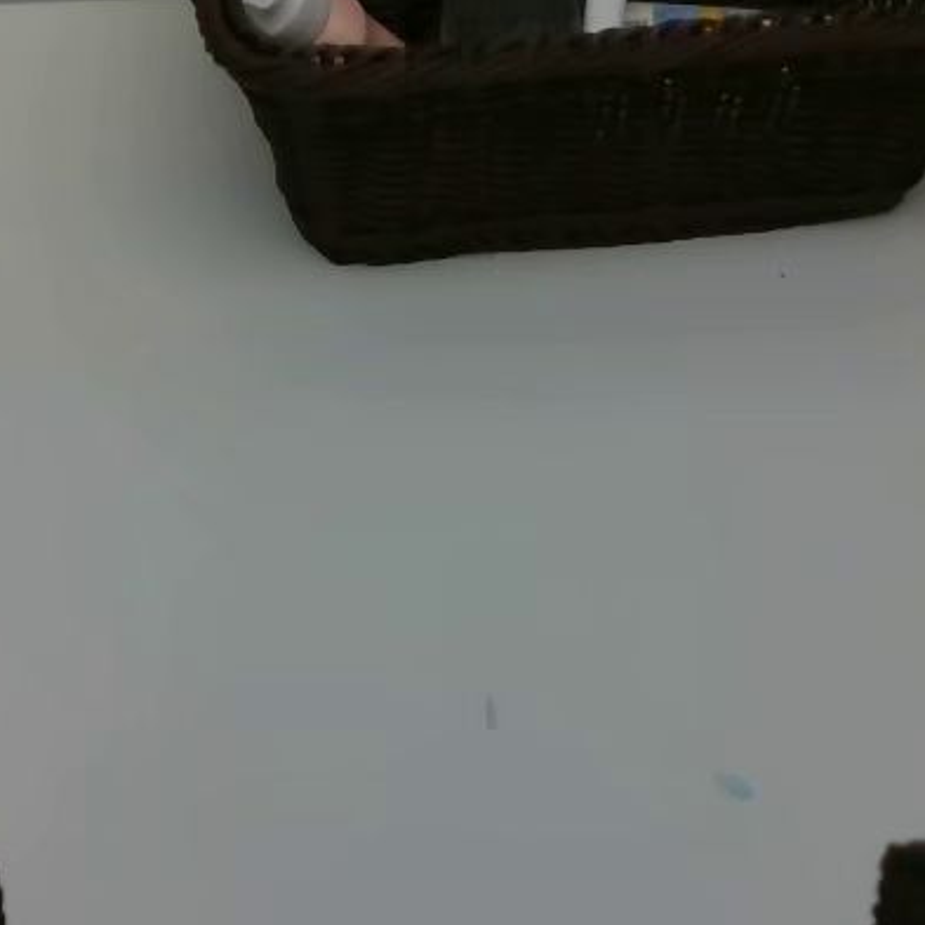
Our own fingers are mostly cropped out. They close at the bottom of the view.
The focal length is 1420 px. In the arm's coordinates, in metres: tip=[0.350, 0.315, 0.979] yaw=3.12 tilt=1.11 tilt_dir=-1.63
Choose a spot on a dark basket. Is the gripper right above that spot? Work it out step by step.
Dark basket: pixel (806, 111)
Where the gripper would land: below the image
Error right in the image ≈ 0.141 m
Error up in the image ≈ 0.344 m
Image right, in the arm's axes = (cos(yaw), sin(yaw)) = (cos(3.12), sin(3.12)) = (-1.000, 0.022)
Image up, in the arm's axes = (-sin(yaw), cos(yaw)) = (-0.022, -1.000)
Move = error right × image right + error up × image up = 0.141 × (-1.000, 0.022) + 0.344 × (-0.022, -1.000) = (-0.149, -0.341) m
Goal = tip + move = (0.350, 0.315) + (-0.149, -0.341) = (0.201, -0.026) m
Length of the move = √((-0.149)² + (-0.341)²) = 0.372 m
Lined up (within 0.02 m)? 0.372 ≥ 0.02, so no
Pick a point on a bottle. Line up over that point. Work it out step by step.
Bottle: pixel (321, 22)
Where the gripper would land: below the image
Error right in the image ≈ -0.015 m
Error up in the image ≈ 0.339 m
Image right, in the arm's axes = (cos(yaw), sin(yaw)) = (cos(3.12), sin(3.12)) = (-1.000, 0.022)
Image up, in the arm's axes = (-sin(yaw), cos(yaw)) = (-0.022, -1.000)
Move = error right × image right + error up × image up = -0.015 × (-1.000, 0.022) + 0.339 × (-0.022, -1.000) = (0.008, -0.339) m
Goal = tip + move = (0.350, 0.315) + (0.008, -0.339) = (0.358, -0.024) m
Length of the move = √(0.008² + (-0.339)²) = 0.339 m
Lined up to begin with (within 0.02 m)? 0.339 ≥ 0.02, so no
